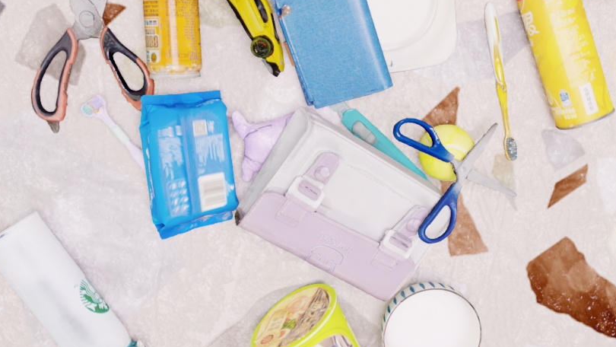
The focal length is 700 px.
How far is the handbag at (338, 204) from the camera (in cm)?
75.7
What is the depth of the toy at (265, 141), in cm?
78.8
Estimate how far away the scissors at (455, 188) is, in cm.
75.1
